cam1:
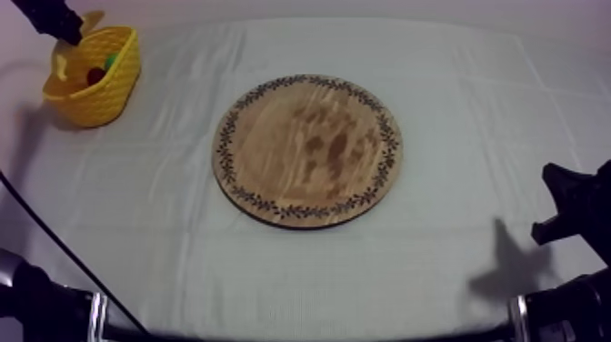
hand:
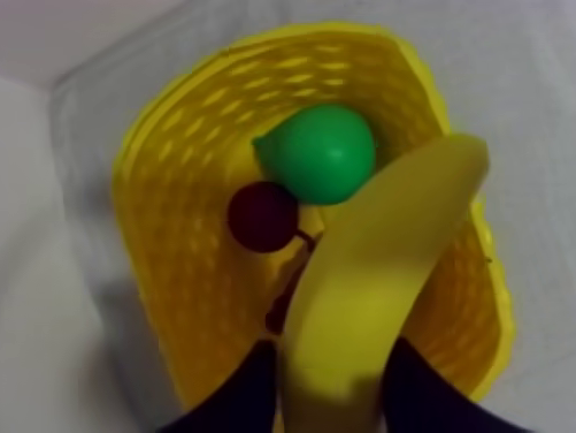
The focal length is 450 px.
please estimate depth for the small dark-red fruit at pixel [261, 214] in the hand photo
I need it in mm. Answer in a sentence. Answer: The depth is 300 mm.
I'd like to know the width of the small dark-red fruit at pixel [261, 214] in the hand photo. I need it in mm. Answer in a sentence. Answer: I'd put it at 51 mm.
